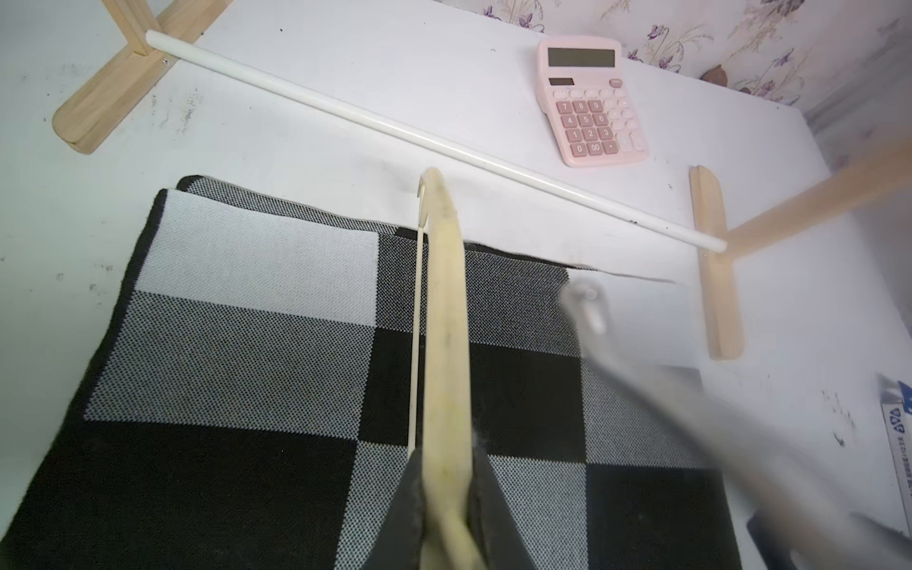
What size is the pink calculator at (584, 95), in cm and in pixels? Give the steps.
True size ≈ 15.2 cm
Endpoints: (569, 36), (603, 165)
Size in pixels = √((603 − 569)² + (165 − 36)²) = 133 px
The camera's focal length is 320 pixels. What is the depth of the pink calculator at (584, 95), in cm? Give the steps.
Depth = focal length × true size ÷ size in pixels = 320 × 15.2 ÷ 133 = 36.6 cm
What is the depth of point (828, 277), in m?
0.38
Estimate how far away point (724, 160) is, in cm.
42.6
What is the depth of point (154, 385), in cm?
20.3
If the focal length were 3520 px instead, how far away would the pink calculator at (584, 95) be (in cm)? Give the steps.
Depth = focal length × true size ÷ size in pixels = 3520 × 15.2 ÷ 133 = 402.3 cm
